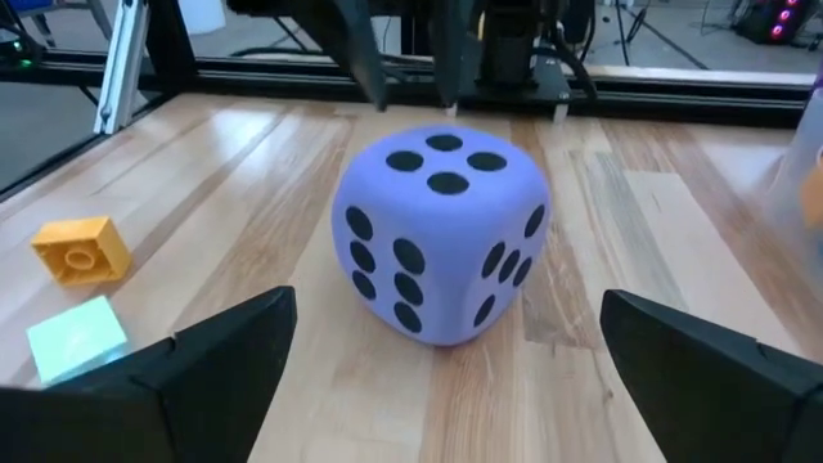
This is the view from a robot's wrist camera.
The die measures 95 mm across.
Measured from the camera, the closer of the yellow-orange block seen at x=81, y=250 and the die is the die.
